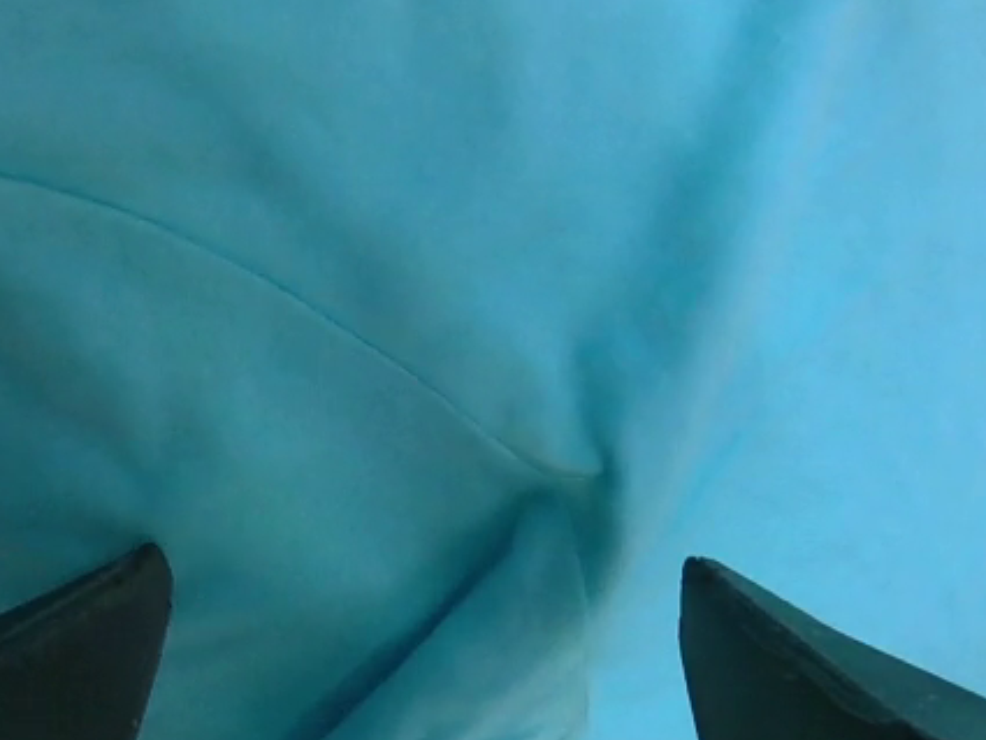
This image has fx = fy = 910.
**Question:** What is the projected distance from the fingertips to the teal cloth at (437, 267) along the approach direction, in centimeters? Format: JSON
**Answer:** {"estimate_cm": 4.1}

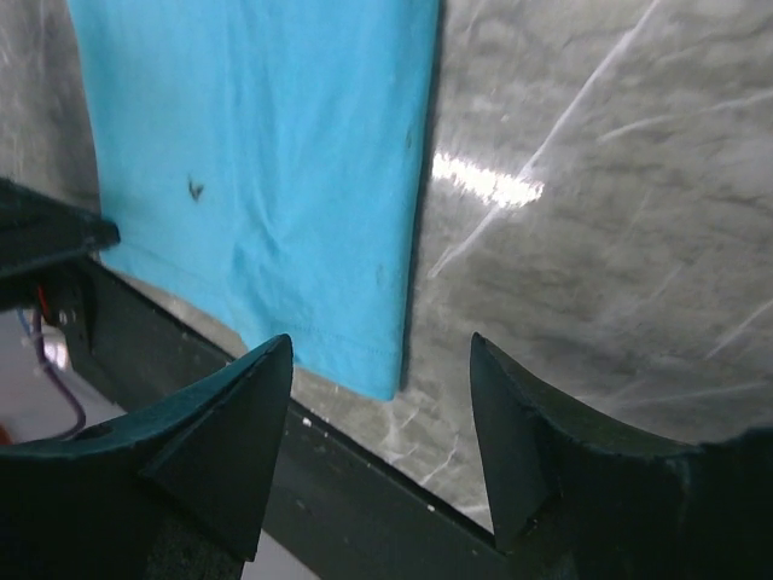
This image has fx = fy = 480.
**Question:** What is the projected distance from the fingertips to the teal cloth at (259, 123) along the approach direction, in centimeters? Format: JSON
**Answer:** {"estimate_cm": 10.6}

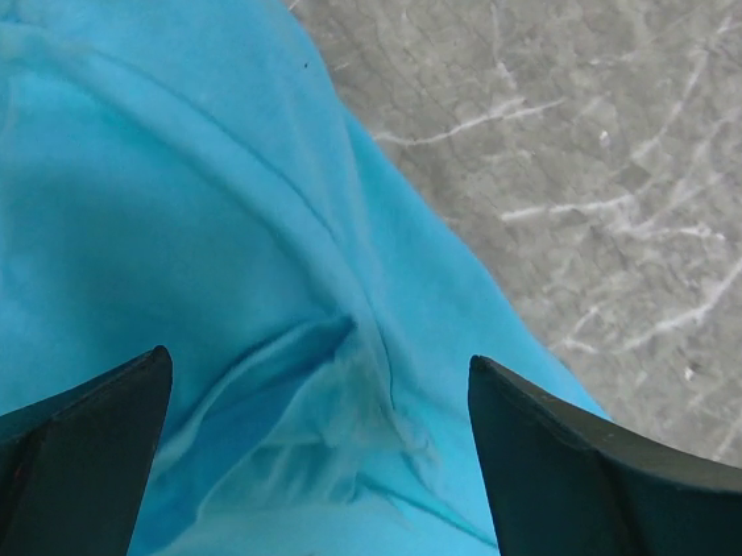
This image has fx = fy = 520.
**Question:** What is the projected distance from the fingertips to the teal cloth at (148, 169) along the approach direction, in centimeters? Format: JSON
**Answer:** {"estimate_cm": 4.7}

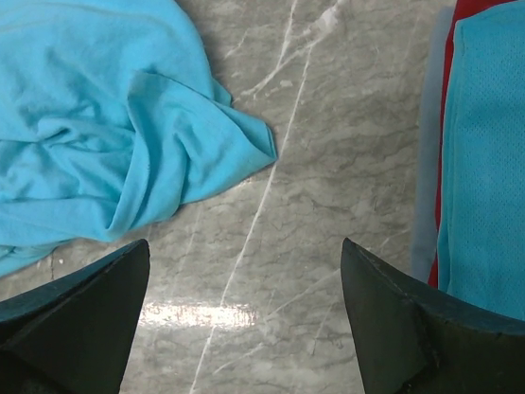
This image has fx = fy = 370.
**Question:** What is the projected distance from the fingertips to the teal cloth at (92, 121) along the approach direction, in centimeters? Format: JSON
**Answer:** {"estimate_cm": 14.3}

